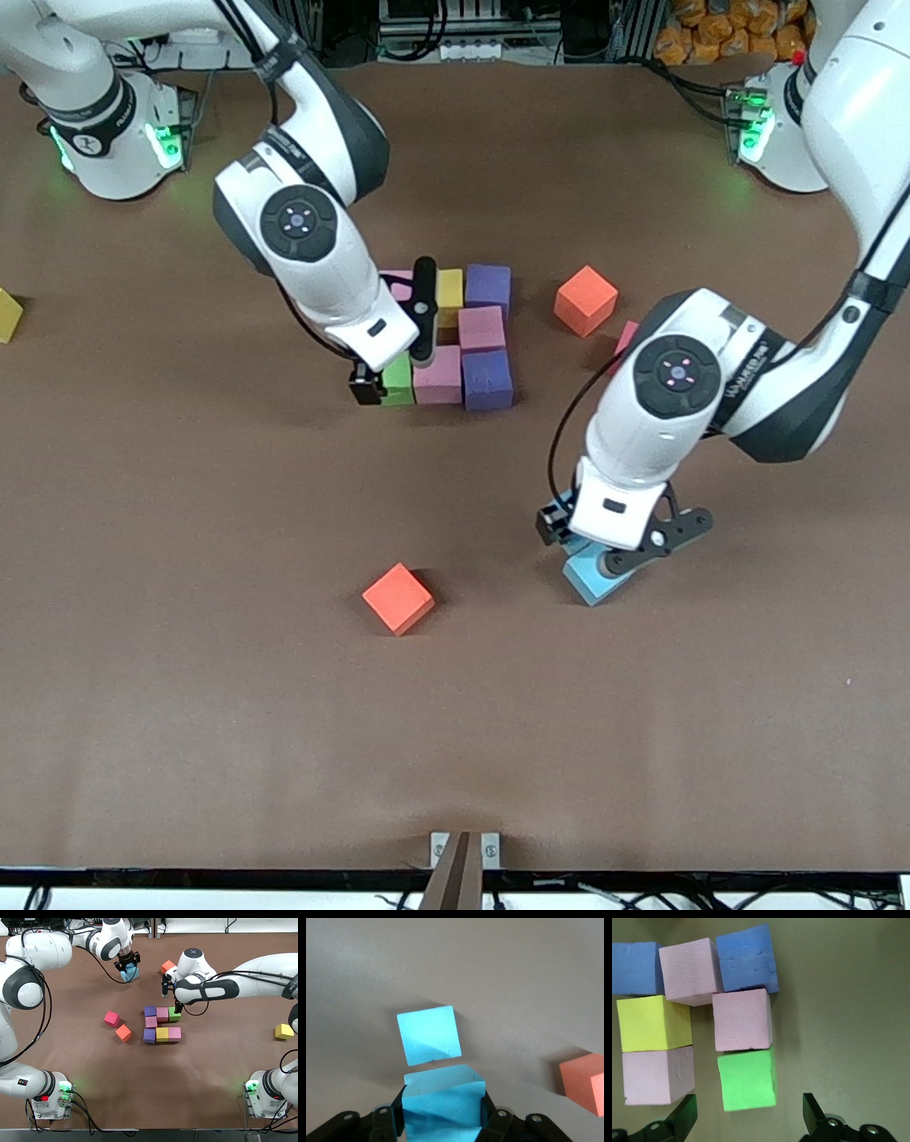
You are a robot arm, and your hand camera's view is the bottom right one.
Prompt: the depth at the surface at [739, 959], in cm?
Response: The depth is 19.1 centimetres.

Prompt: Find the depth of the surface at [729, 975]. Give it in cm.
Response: Around 19.4 centimetres.

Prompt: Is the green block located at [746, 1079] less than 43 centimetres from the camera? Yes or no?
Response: Yes

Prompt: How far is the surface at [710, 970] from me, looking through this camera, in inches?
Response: About 7.6 inches.

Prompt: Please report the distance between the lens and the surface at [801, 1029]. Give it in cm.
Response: The depth is 24.5 centimetres.

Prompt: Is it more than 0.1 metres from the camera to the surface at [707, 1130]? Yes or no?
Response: Yes

